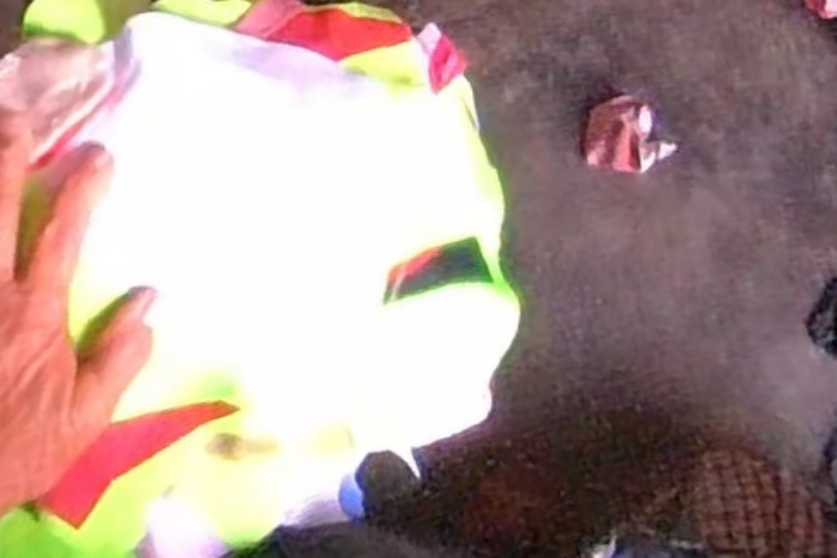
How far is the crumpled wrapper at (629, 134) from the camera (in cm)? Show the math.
Edges: (581, 145), (677, 145)
Physical size ≈ 10.0 cm
Size in pixels = 677 - 581 = 96 px
Focal length ≈ 1030 px
Distance from the camera = focal length · physical size / size in pixels = 1030 · 10.0 / 96 = 107.3 cm
